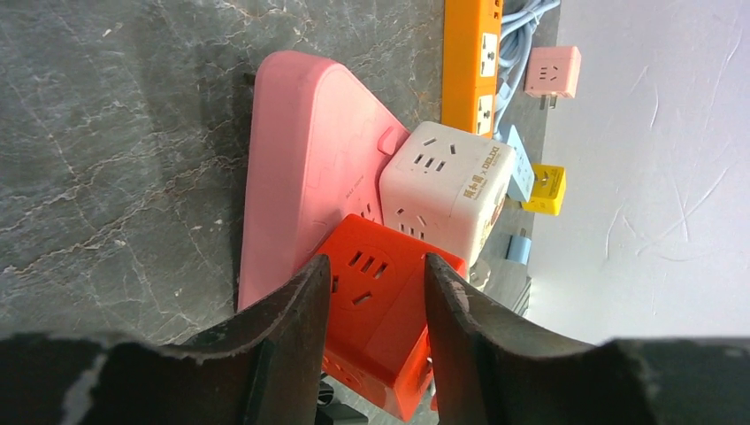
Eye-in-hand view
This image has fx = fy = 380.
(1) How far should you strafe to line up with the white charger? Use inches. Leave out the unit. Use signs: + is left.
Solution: -1.4
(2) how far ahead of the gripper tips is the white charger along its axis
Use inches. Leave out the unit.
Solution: 2.3
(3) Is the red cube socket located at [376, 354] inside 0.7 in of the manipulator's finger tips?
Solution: No
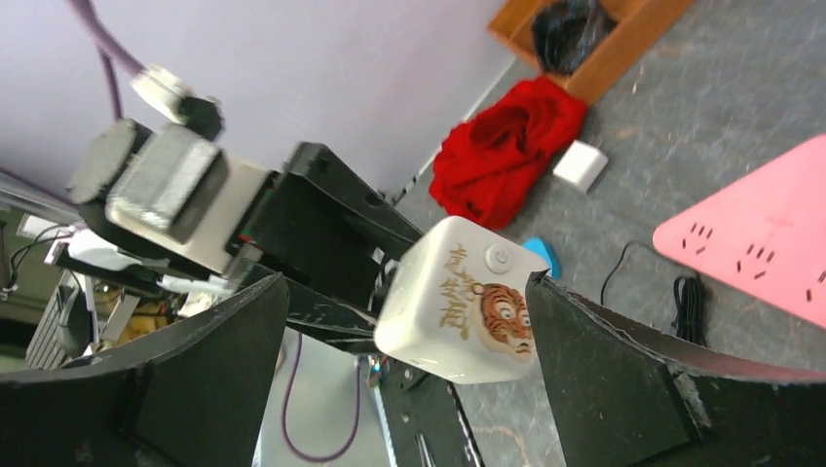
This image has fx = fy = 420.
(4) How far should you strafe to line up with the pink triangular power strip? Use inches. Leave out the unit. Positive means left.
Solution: -9.6
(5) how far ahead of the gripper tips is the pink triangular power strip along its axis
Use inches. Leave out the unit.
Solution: 4.2
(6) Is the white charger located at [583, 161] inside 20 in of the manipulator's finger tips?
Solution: Yes
